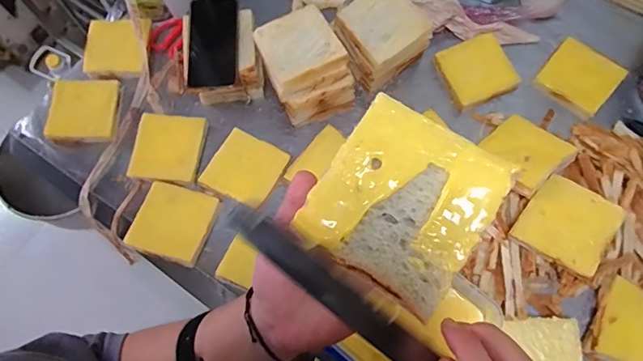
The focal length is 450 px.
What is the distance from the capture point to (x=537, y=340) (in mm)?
611

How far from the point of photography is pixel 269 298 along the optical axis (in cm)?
31.3

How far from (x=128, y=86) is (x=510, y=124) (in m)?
0.628

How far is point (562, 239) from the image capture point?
61.6cm

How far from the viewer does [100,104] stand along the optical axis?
0.745 meters

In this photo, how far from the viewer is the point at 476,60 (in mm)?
740

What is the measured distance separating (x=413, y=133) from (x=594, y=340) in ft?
1.641

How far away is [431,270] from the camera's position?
277mm

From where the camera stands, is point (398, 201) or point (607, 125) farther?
point (607, 125)

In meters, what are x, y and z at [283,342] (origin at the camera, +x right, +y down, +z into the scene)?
(-0.027, 0.112, 0.314)

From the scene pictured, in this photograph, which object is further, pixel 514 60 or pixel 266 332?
pixel 514 60

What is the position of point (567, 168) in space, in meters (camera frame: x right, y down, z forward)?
(0.364, -0.017, 0.671)

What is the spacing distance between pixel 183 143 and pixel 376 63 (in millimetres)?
324

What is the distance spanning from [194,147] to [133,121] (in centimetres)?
12.9

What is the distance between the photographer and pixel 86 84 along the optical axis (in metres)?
0.761

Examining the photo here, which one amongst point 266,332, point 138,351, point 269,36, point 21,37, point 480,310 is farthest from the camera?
point 21,37

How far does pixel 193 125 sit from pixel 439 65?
41.5cm

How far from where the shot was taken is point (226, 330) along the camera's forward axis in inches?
13.55

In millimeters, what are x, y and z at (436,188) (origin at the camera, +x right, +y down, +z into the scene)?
(72, 5, 285)

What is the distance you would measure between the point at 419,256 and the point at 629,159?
1.842ft

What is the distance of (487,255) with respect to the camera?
65.2cm

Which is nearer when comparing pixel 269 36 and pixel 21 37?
pixel 269 36

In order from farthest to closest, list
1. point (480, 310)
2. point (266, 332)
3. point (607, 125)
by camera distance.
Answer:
1. point (607, 125)
2. point (480, 310)
3. point (266, 332)
